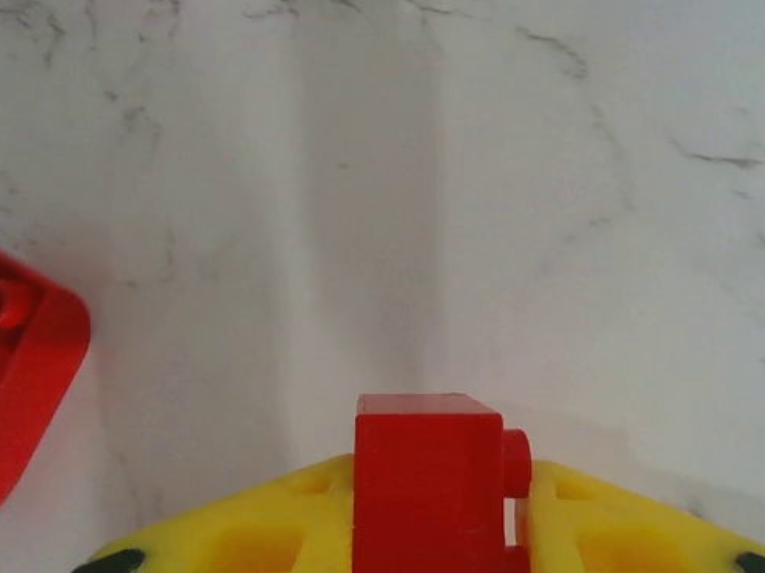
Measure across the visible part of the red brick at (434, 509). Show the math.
Actual size ≈ 1.9 cm
Endpoints: (354, 509), (504, 509)
Apparent size = 504 − 354 = 150 px
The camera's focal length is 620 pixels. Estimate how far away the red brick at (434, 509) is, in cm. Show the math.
Depth = focal length × actual size ÷ apparent size = 620 × 1.9 ÷ 150 = 7.9 cm
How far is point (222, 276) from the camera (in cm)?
13.6
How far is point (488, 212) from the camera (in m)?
0.127
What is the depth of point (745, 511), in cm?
11.1
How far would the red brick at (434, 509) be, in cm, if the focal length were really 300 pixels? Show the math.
Depth = focal length × actual size ÷ apparent size = 300 × 1.9 ÷ 150 = 3.8 cm
